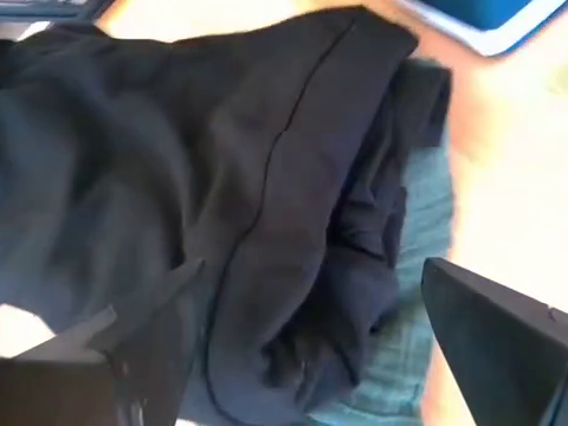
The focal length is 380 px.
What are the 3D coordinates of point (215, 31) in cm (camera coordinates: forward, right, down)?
(34.6, -6.2, -16.5)

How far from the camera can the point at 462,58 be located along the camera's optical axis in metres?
0.216

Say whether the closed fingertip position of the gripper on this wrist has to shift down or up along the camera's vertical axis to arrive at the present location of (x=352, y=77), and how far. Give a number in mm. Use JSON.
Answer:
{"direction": "up", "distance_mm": 81}

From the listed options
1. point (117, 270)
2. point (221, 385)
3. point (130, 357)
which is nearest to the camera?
point (130, 357)

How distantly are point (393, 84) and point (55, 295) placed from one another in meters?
0.197

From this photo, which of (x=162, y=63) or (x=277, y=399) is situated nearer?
(x=277, y=399)

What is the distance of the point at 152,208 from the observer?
0.619 ft

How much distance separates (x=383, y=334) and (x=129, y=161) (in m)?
0.155

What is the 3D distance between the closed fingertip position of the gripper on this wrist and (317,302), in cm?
5.7

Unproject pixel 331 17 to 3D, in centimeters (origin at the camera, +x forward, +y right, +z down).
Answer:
(19.0, 2.4, -9.7)

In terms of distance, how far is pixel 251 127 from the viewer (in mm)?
179

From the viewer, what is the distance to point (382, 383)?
174 mm

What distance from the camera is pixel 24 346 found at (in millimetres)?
340

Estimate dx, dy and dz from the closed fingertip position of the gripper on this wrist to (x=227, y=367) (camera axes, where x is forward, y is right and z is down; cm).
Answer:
(3.1, -3.0, 3.8)

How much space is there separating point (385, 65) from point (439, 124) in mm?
43

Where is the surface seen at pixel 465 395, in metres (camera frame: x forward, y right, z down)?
(0.091, 0.043, 0.043)

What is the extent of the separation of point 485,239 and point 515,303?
117 mm

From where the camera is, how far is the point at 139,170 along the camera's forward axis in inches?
7.80

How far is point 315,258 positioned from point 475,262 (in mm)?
82

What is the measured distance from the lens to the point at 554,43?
0.193 metres

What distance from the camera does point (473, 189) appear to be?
0.190 m

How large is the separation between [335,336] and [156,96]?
0.155m

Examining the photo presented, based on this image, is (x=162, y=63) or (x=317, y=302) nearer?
(x=317, y=302)

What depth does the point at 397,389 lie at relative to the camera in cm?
17.2

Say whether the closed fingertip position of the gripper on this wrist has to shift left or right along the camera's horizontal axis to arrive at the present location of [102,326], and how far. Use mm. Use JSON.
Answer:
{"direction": "left", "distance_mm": 40}

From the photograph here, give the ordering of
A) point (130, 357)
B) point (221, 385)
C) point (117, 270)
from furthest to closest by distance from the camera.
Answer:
point (117, 270) > point (221, 385) > point (130, 357)

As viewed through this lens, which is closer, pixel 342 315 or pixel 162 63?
pixel 342 315
